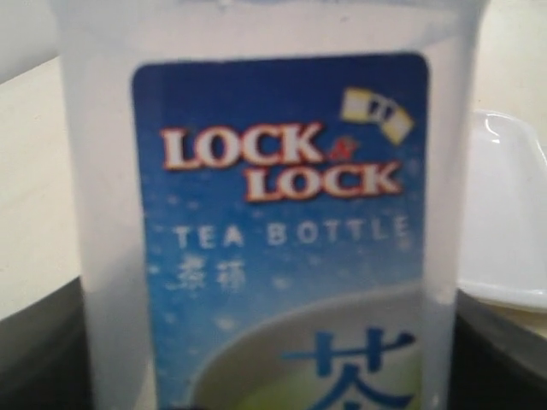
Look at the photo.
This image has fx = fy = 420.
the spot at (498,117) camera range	31.4 cm
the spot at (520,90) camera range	36.6 cm
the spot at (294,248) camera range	6.1 cm
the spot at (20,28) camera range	48.3 cm
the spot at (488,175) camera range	25.6 cm
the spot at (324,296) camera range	6.1 cm
